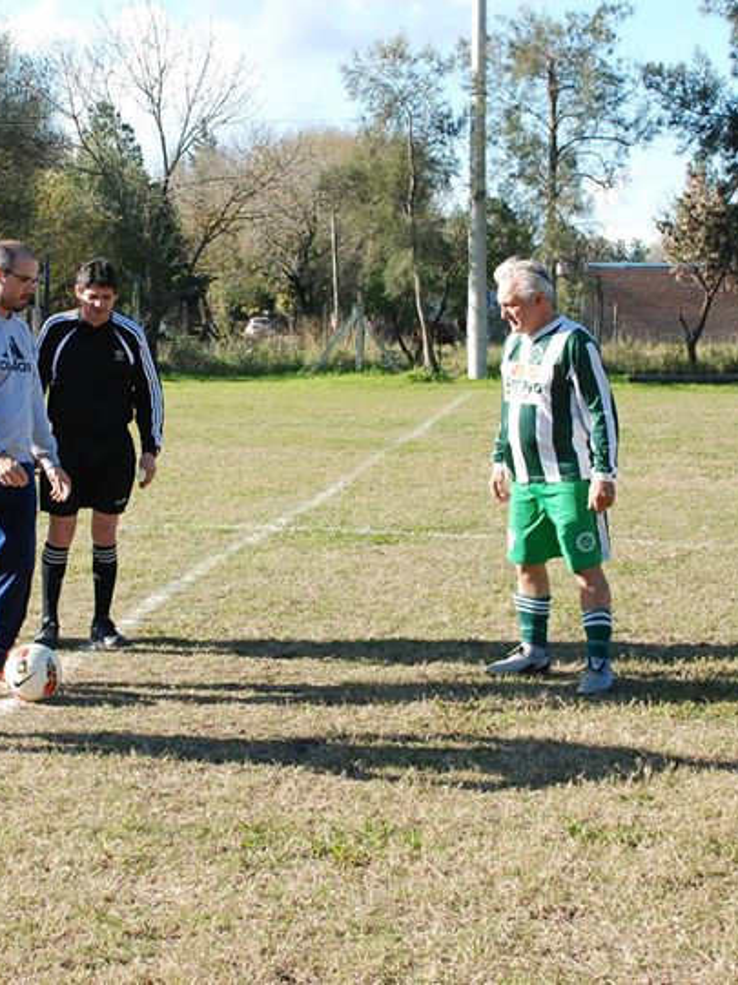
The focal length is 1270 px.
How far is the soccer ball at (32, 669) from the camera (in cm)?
554.3
